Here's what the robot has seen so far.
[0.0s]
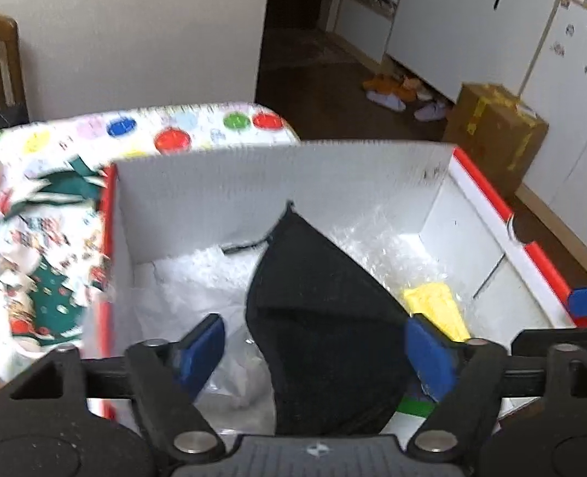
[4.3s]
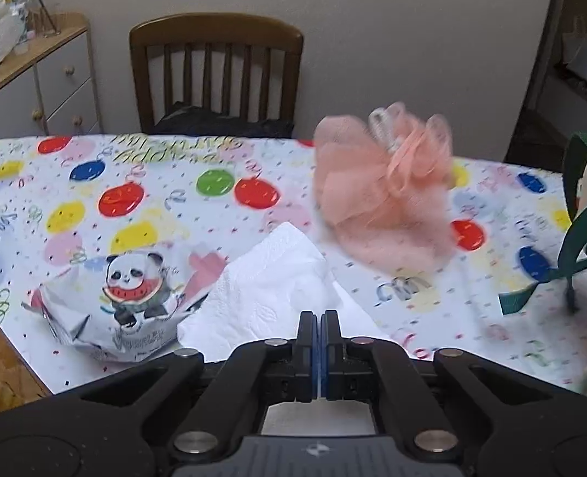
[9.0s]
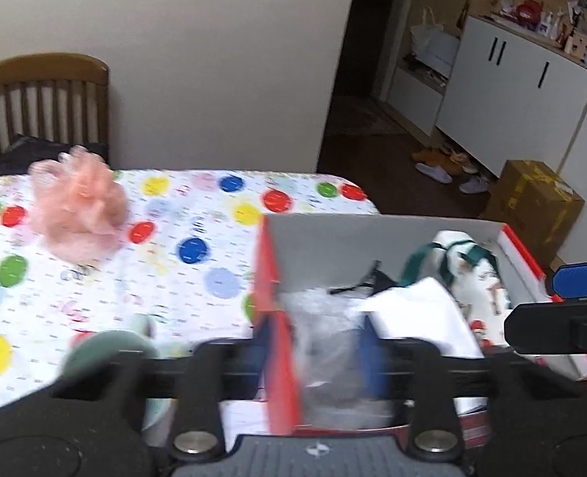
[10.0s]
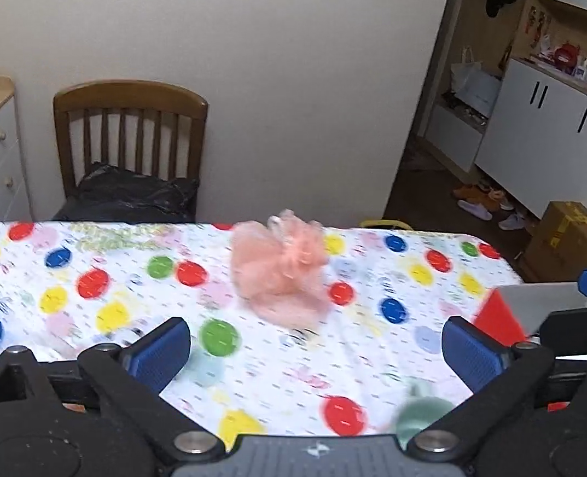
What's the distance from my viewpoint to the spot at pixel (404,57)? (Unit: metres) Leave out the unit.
1.205
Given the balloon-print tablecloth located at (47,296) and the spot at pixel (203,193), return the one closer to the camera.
balloon-print tablecloth located at (47,296)
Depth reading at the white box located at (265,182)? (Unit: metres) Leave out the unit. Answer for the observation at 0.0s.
0.305
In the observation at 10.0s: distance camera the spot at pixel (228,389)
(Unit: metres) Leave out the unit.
0.386
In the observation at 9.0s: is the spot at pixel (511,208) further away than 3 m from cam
no
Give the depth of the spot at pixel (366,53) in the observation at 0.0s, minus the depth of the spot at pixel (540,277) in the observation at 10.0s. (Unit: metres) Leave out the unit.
0.728
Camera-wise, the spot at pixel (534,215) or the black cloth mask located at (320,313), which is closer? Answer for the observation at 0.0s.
black cloth mask located at (320,313)
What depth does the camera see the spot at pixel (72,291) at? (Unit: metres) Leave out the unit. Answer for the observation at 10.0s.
0.442
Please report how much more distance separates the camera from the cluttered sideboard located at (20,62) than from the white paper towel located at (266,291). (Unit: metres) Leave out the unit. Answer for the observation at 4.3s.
0.449
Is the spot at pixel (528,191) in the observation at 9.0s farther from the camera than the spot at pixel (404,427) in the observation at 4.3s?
yes
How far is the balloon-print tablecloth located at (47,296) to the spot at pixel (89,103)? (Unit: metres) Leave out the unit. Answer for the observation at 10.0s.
0.755
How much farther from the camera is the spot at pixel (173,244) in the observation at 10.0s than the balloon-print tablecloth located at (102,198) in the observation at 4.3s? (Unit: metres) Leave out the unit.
0.194
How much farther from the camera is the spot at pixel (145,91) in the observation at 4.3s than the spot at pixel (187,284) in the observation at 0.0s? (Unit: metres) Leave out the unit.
0.704
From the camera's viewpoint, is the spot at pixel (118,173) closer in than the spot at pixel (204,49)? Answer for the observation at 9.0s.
yes
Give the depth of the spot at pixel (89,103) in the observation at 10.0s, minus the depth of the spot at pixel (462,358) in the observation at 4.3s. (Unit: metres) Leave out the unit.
0.893
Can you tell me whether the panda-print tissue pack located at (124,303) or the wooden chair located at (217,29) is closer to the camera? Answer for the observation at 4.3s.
panda-print tissue pack
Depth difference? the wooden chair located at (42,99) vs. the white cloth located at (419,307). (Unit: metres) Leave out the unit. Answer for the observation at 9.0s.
0.683
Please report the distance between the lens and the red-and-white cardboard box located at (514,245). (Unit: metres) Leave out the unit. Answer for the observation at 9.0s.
0.406
